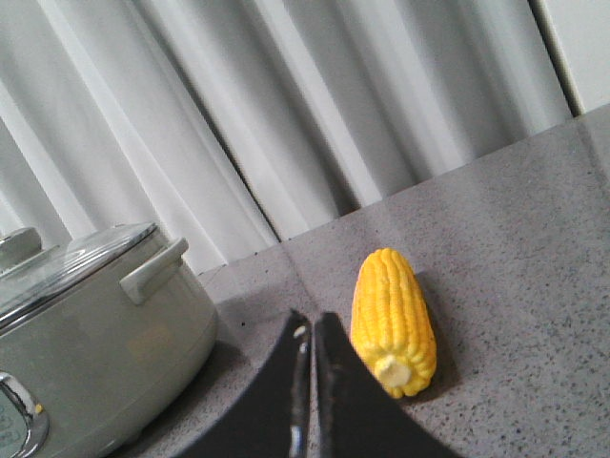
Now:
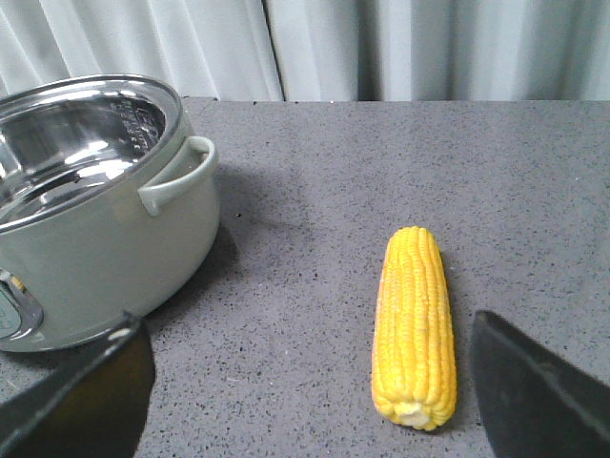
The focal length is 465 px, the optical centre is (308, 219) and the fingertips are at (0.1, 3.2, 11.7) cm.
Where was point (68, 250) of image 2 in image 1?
[61, 346]
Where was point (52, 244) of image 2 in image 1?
[47, 341]
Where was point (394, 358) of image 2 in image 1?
[360, 326]
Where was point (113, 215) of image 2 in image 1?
[98, 305]
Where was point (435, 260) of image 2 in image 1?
[396, 260]
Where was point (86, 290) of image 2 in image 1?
[85, 388]
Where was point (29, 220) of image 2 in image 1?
[21, 320]
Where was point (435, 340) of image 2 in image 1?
[396, 301]
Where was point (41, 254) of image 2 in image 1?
[37, 353]
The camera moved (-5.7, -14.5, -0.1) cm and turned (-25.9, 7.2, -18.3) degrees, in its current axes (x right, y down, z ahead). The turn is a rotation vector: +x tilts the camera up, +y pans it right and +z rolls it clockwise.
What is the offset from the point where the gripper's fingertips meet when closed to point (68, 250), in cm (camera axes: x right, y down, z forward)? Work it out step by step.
Match in image 1: (61, 346)
Lens distortion: small
Without the rotation = (61, 346) rotated by (25.9, -7.2, 18.3) degrees = (-21, 33)
Parallax in y = 33 - 250 = -217 px
Pixels from centre = 33 - 219 = -186 px
Depth = (focal length * move down - pixels from centre * move ahead) / parallax = (465 * (-14.5) - (-186) * (-0.1)) / (-217) = (-6742.5 - 18.6) / (-217) = -6761.1 / (-217) = 31.2 cm
Right of the camera = (x - centre x) * depth / focal length = (68 - 308) * 31.2 / 465 = -16.1 cm
Down from the camera = (y - centre y) * depth / focal length = (250 - 219) * 31.2 / 465 = 2.1 cm
From the fingertips = (right, down, depth) - fingertips = (-16.1, 2.1, 31.2) - (0.1, 3.2, 11.7) = (-16.2, -1.1, 19.5) cm
Is that point where the fingertips would close? no
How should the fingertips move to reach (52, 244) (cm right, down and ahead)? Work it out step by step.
Match in image 1: (47, 341)
Lens distortion: small
Without the rotation = (47, 341) rotated by (25.9, -7.2, 18.3) degrees = (-38, 22)
Parallax in y = 22 - 244 = -222 px
Pixels from centre = 22 - 219 = -197 px
Depth = (focal length * move down - pixels from centre * move ahead) / parallax = (465 * (-14.5) - (-197) * (-0.1)) / (-222) = (-6742.5 - 19.7) / (-222) = -6762.2 / (-222) = 30.5 cm
Right of the camera ≈ -16.6 cm
Down from the camera ≈ 1.7 cm
From the fingertips = (right, down, depth) - fingertips = (-16.6, 1.7, 30.5) - (0.1, 3.2, 11.7) = (-16.7, -1.5, 18.8) cm
Is that point where the fingertips would close? no
